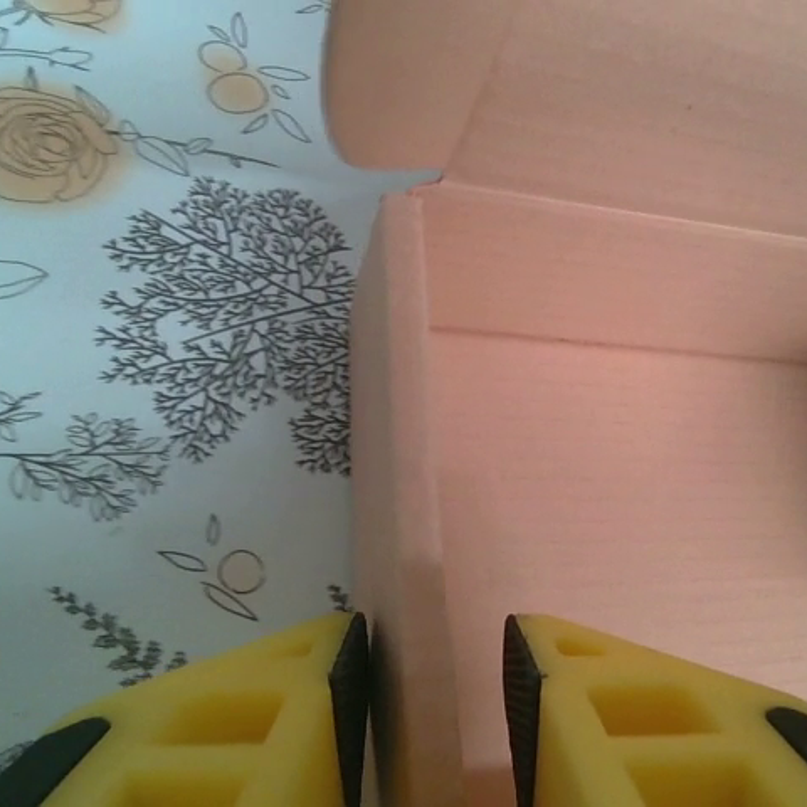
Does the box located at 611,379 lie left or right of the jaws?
right
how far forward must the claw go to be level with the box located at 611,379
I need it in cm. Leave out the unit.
6.3
